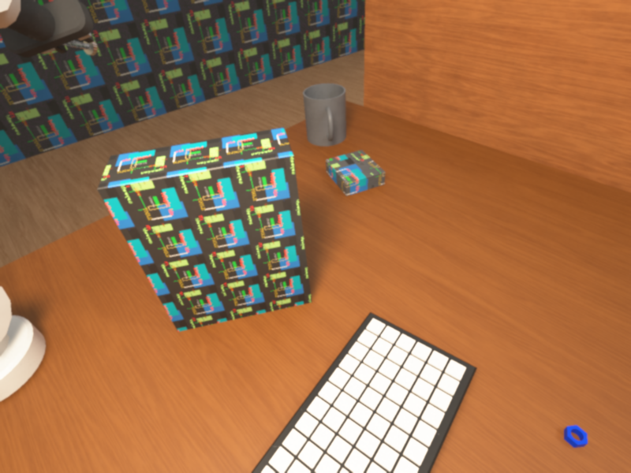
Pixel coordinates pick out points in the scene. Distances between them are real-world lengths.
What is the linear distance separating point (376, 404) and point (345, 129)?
0.583 metres

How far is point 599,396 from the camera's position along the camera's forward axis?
1.223 ft

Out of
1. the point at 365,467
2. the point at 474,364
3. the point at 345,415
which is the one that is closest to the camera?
the point at 365,467

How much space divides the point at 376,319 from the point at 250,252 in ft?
0.559

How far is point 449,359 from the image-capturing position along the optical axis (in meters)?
0.399

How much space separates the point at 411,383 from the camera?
1.244 feet

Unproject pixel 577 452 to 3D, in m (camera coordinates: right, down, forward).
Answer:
(0.240, 0.198, 0.338)

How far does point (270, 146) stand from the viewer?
0.353 metres

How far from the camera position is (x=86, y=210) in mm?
2295

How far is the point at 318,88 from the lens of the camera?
789 mm

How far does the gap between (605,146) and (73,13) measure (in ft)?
2.916

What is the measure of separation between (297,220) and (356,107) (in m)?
0.627

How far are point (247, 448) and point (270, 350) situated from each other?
4.18 inches

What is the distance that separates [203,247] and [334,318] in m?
0.186

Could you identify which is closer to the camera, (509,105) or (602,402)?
(602,402)

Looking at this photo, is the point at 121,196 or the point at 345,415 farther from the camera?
the point at 345,415

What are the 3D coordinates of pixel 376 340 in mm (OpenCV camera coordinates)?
(70, 119, 422)

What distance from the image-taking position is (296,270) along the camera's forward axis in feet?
1.438

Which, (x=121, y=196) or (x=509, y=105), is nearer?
(x=121, y=196)

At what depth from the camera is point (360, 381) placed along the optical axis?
38.7 cm

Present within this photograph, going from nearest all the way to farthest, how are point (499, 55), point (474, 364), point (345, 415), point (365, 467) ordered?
point (365, 467) < point (345, 415) < point (474, 364) < point (499, 55)

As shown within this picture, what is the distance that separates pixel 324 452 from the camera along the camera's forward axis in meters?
0.340

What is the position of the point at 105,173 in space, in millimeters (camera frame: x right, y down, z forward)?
(-192, -58, 338)
